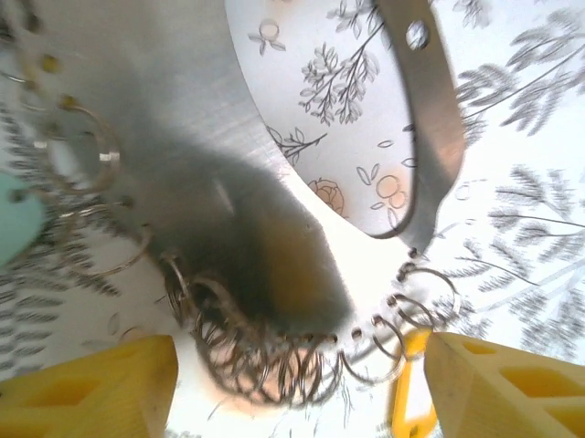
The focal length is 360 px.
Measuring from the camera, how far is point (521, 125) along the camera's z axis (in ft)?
0.449

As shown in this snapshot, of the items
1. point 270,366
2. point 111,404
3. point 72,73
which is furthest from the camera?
point 270,366

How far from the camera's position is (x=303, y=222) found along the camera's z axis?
0.391 feet

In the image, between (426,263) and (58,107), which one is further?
(426,263)

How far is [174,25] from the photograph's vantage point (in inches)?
3.99

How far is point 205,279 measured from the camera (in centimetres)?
11.4

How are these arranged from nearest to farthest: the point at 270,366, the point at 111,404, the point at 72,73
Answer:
the point at 111,404 → the point at 72,73 → the point at 270,366

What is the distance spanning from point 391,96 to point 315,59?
0.095ft

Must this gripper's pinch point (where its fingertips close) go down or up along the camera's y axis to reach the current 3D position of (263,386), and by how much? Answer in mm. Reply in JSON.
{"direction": "down", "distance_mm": 25}

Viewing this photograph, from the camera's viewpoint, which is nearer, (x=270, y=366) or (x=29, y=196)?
(x=29, y=196)

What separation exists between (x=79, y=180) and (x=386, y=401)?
13.4cm

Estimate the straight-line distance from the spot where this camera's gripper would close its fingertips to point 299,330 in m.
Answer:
0.032

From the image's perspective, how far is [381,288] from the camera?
0.431 ft

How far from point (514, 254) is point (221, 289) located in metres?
0.118

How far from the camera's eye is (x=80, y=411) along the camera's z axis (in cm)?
5.9

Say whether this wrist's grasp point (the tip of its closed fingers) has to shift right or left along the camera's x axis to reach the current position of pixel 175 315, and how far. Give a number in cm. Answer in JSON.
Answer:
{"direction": "left", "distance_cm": 4.0}

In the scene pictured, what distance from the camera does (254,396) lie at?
0.411ft

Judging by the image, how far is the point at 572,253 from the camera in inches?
6.05

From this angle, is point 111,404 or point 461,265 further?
point 461,265

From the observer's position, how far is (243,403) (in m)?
0.125

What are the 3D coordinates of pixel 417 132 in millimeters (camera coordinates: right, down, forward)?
(43, -31, 126)

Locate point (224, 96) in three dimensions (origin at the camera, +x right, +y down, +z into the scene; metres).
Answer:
(-0.022, -0.038, 0.108)

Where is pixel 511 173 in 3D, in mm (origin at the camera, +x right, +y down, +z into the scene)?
(85, -18, 139)

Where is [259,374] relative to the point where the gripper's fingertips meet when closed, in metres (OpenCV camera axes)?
(-0.015, 0.020, 0.031)

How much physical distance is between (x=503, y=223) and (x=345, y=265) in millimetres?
69

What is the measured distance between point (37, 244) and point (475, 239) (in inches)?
5.90

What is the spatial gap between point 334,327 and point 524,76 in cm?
11.9
